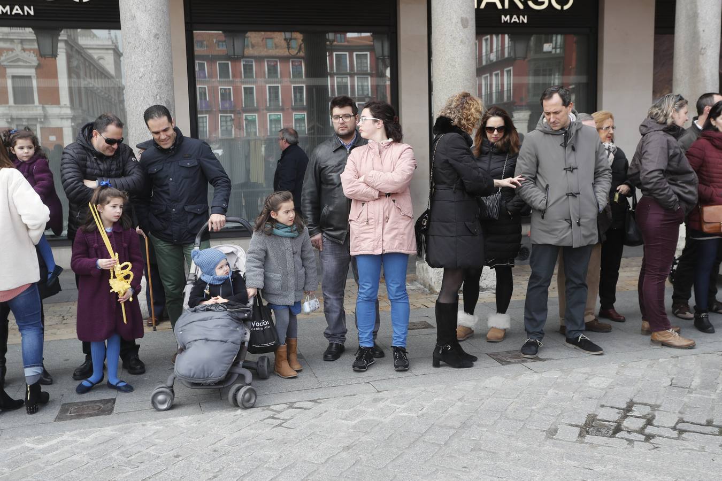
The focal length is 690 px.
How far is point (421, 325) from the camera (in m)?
6.484
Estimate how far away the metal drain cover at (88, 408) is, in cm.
455.9
